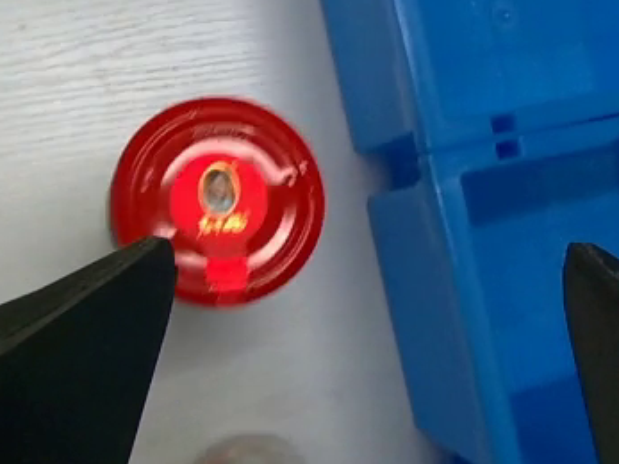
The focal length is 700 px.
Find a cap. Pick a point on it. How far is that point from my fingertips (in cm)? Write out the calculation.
Where the fingertips would meet: at (364, 257), depth ≈ 14.9 cm
Cap: at (218, 179), depth ≈ 21.5 cm
Ahead = object depth − fingertip depth = 21.5 − 14.9 = 6.6 cm
Right of the fingertips ≈ -4.7 cm
Down from the fingertips ≈ -1.6 cm
Distance = √(ahead² + right² + down²) = √(6.6² + (-4.7)² + (-1.6)²) = 8.3 cm
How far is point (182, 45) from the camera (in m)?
0.350
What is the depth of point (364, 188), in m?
0.377
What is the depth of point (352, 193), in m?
0.375
